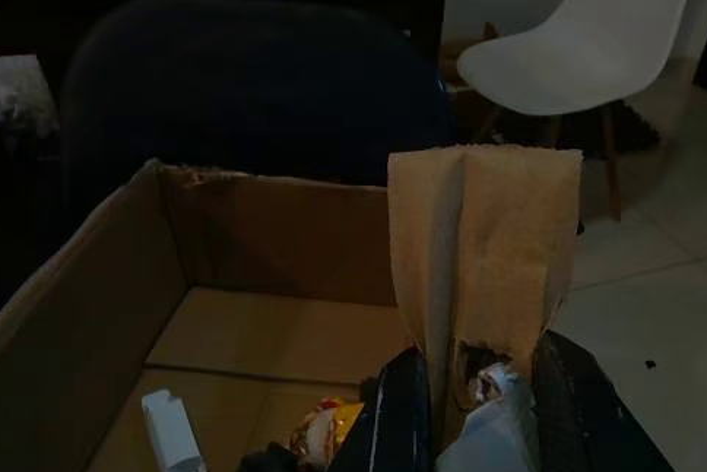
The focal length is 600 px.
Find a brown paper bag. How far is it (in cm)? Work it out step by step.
Pixel: (484, 214)
Endpoints: (398, 298), (561, 298)
Size in the image = 561 − 398 = 163 px
Actual size ≈ 2.9 cm
Distance from the camera = focal length × actual size / size in the image = 600 × 2.9 / 163 = 10.7 cm
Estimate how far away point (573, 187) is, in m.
0.105
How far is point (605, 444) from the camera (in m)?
0.074
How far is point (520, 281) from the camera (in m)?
0.102
